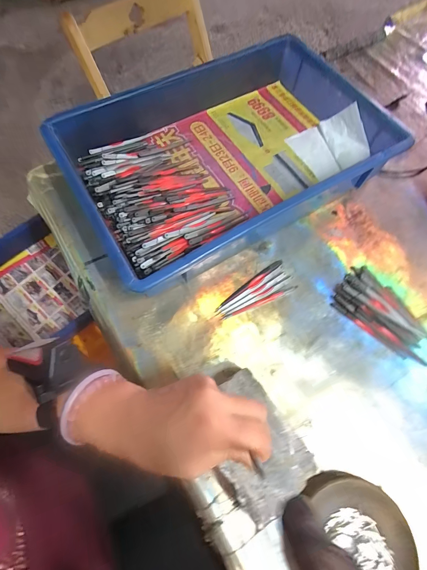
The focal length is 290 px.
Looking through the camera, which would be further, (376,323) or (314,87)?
(314,87)

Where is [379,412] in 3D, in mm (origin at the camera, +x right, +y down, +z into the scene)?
(188, 144, 322)

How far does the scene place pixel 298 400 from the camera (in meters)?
0.326

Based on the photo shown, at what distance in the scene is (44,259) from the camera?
710 millimetres

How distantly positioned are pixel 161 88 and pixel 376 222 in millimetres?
374

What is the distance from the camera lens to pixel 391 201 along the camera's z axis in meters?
0.440

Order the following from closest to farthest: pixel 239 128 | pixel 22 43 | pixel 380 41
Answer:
1. pixel 239 128
2. pixel 380 41
3. pixel 22 43

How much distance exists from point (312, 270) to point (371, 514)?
269 mm

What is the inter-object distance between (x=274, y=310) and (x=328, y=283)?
3.34 inches

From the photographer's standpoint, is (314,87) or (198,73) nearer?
(198,73)

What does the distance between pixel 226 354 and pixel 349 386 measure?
0.484ft

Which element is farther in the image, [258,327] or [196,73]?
[196,73]

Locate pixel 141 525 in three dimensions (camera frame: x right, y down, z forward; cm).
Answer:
(-9.6, 32.0, 38.1)

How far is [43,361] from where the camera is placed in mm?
230

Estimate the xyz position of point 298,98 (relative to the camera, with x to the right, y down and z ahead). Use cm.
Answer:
(15.3, -33.7, 51.6)

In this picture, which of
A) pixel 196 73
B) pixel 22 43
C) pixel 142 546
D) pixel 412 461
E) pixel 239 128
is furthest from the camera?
pixel 22 43

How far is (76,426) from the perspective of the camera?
0.755 ft

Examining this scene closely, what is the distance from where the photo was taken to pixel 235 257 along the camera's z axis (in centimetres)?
39.2

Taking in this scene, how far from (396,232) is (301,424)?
0.303 m

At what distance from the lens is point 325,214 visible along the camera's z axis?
0.424m

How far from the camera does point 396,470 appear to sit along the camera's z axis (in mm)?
299

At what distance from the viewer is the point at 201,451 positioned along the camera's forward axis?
0.204m

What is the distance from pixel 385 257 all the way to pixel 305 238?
11.2 centimetres
